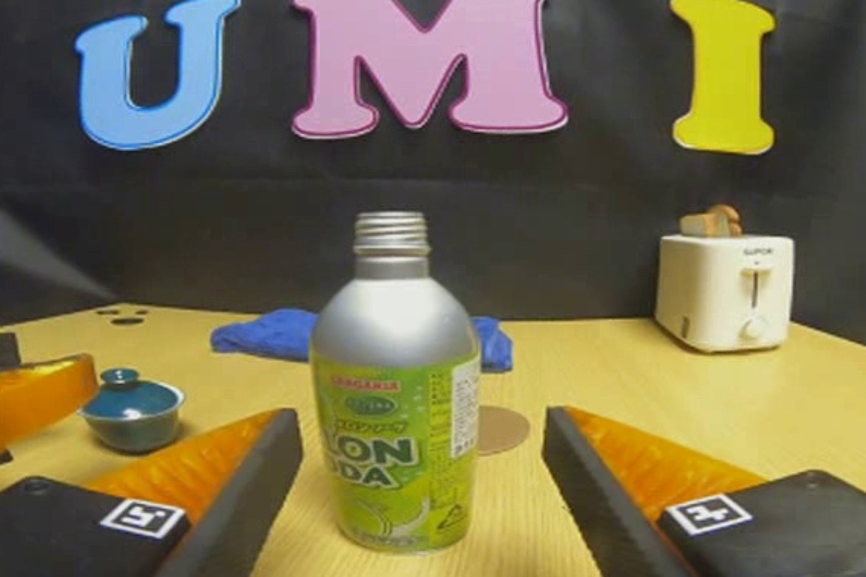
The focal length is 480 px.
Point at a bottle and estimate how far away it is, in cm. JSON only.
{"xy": [393, 340], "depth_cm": 15.8}
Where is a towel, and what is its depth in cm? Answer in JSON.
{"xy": [271, 337], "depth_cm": 53.9}
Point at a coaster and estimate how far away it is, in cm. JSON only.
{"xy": [501, 423], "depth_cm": 35.4}
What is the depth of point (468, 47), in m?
0.587
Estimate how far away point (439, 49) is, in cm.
59.1
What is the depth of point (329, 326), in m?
0.168
